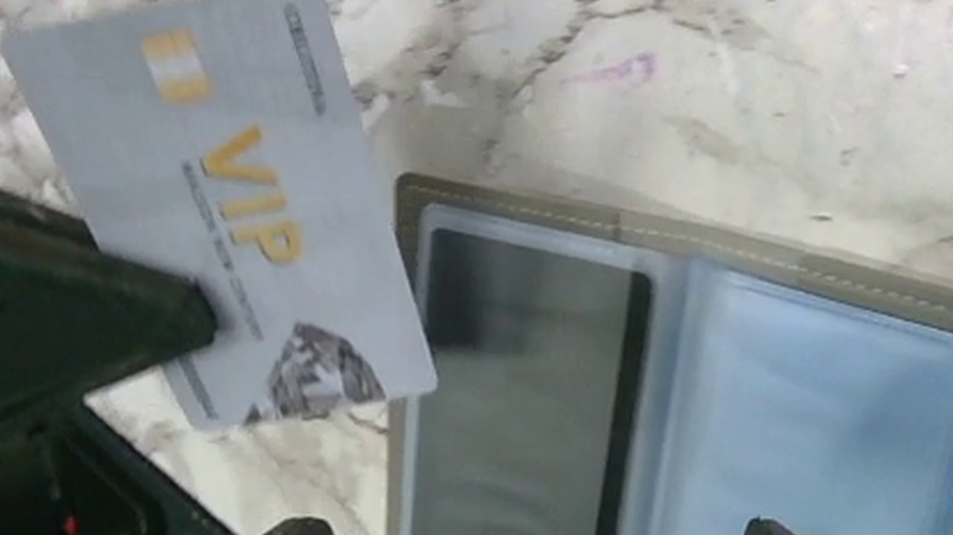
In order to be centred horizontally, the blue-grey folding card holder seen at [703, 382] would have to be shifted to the left.
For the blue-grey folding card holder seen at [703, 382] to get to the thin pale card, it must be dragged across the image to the left.
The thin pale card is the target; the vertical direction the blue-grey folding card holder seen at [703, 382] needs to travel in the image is up.
